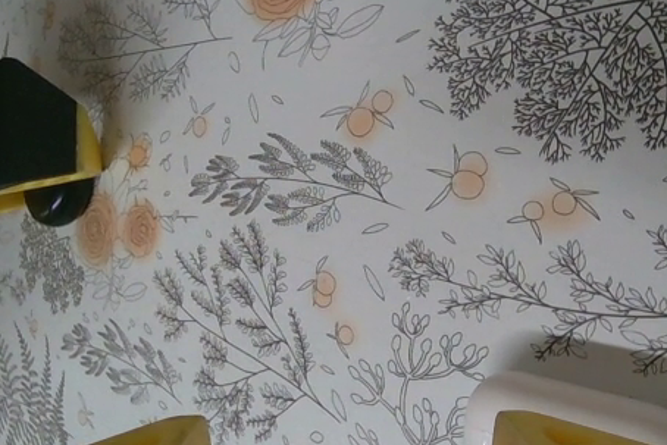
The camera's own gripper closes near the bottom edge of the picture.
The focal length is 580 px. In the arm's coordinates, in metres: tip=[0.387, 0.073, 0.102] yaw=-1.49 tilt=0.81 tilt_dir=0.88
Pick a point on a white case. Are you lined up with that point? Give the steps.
White case: pixel (576, 400)
Where the gripper would land if lowered vertically: (523, 369)
Gap right in the picture: about 0.015 m
Gap up in the picture: about -0.005 m
Picture right, in the arm's axes = (cos(yaw), sin(yaw)) = (cos(-1.49), sin(-1.49)) = (0.081, -0.997)
Picture up, in the arm's axes = (-sin(yaw), cos(yaw)) = (0.997, 0.081)
Move = gap right * picture right + gap up * picture up = 0.015 * (0.081, -0.997) + (-0.005) * (0.997, 0.081) = (-0.004, -0.015) m
Goal = tip + move = (0.387, 0.073) + (-0.004, -0.015) = (0.383, 0.058) m
Length of the move = sqrt((-0.004)^2 + (-0.015)^2) = 0.016 m
Lined up (within 0.02 m)? 0.016 < 0.02, so yes
